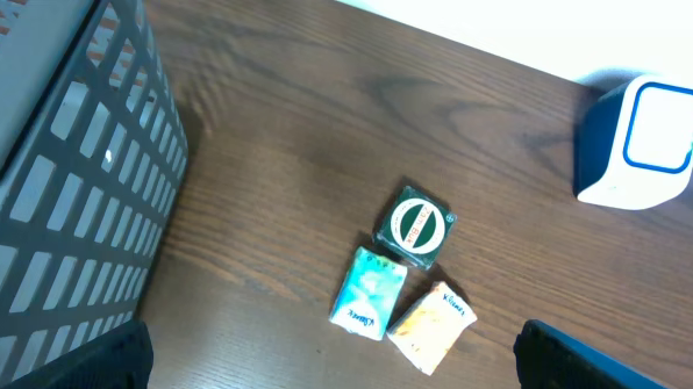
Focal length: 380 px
Scanning the image from right to left, would you reach the scanner at 642,145 after or before the gripper? Answer in JSON.

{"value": "before"}

Tapping the scanner at 642,145 on its right edge sends it which way, toward the centre or away from the centre of the image? Answer in JSON.

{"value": "toward the centre"}

